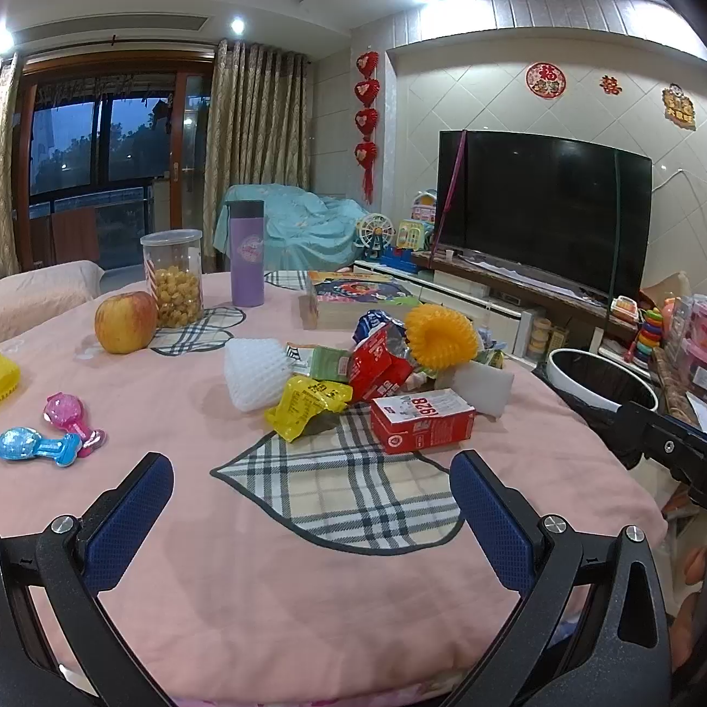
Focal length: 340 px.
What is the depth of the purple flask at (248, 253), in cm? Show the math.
True span ≈ 6.1 cm
Opposite edges: (228, 253), (263, 254)
Span in the image = √((263 − 228)² + (254 − 253)²) = 35 px
Distance = focal length × true span / span in the image = 340 × 6.1 / 35 = 59.3 cm
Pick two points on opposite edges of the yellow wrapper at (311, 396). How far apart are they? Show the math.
True span ≈ 7.1 cm
Opposite edges: (268, 423), (337, 382)
Span in the image = √((337 − 268)² + (423 − 382)²) = 80 px
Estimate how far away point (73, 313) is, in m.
0.52
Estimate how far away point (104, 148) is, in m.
2.63
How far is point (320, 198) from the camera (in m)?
2.26
